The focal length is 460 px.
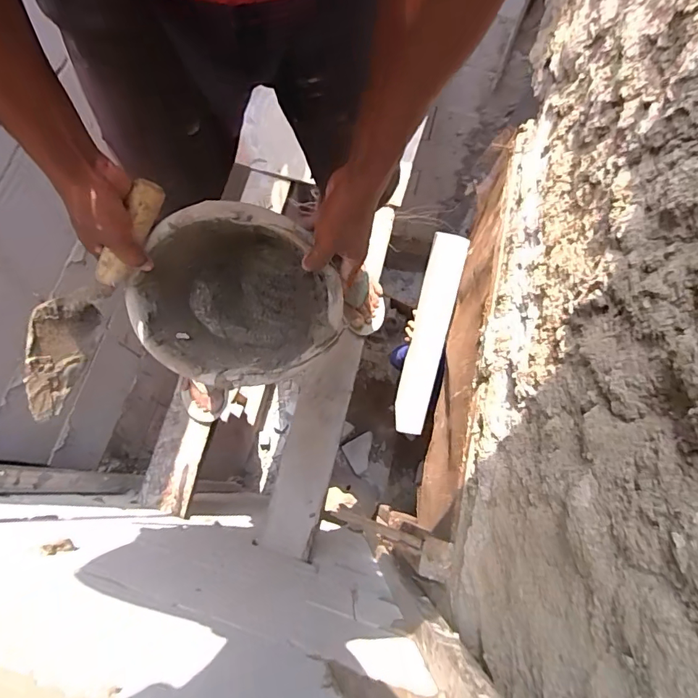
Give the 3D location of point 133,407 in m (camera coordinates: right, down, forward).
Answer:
(-0.553, 0.150, 1.179)

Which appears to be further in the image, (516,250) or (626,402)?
(516,250)

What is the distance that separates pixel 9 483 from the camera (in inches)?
27.43

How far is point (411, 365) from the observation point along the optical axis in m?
1.460

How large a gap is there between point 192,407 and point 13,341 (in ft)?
1.218

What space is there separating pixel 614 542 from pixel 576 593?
72mm

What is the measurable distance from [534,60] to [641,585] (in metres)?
1.159

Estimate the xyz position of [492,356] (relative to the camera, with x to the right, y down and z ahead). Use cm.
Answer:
(24.8, 1.3, 79.3)

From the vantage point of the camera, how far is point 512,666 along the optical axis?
47.9 centimetres

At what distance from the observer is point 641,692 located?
29.2 cm

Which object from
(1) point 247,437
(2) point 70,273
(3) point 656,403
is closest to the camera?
(3) point 656,403

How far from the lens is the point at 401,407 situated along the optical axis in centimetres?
147.1

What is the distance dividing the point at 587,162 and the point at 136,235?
1.964 ft

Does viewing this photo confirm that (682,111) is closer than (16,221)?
Yes

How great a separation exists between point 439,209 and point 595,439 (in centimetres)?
210.2

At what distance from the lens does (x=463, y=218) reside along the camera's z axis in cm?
242.4

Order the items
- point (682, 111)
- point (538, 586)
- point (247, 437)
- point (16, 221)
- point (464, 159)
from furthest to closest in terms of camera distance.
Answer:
point (247, 437), point (464, 159), point (16, 221), point (538, 586), point (682, 111)

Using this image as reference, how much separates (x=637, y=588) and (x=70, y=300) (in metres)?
0.627

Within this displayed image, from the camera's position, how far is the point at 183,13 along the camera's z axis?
0.478 metres

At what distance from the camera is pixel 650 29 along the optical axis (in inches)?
20.94

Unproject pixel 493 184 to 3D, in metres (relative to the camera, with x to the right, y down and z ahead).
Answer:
(0.358, -0.409, 1.139)

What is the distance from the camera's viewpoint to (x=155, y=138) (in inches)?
21.94

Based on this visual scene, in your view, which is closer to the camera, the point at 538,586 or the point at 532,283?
the point at 538,586
